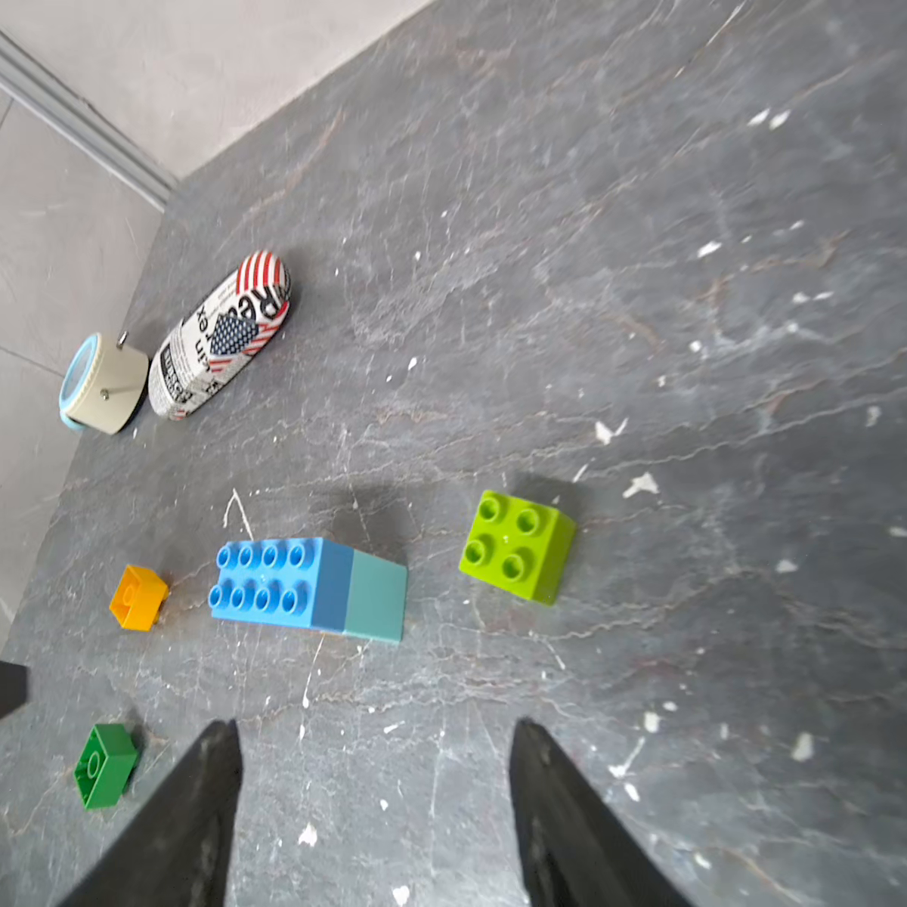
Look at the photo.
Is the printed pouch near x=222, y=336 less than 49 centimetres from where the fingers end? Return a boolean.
true
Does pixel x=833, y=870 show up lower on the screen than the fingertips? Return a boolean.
true
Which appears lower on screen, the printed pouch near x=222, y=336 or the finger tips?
the finger tips
